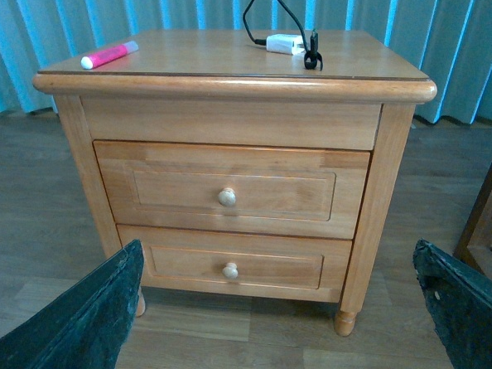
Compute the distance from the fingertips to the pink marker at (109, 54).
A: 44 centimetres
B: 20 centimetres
A
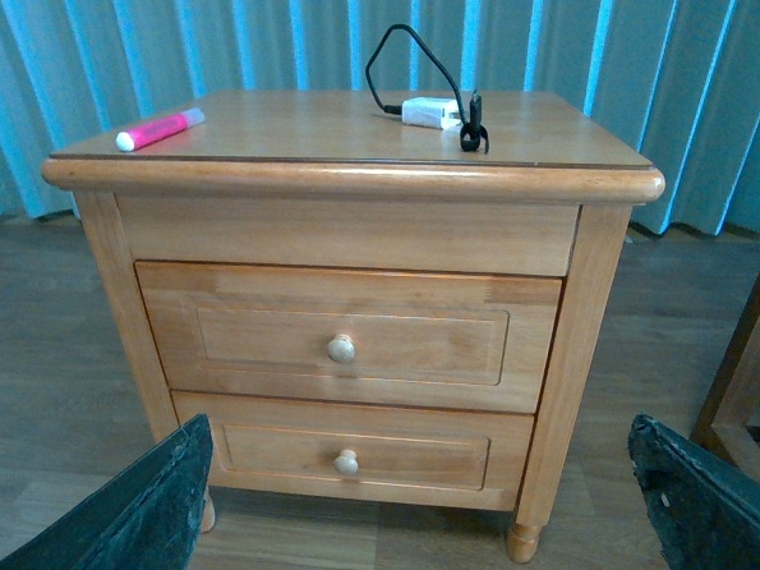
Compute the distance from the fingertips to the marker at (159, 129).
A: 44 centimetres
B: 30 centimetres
A
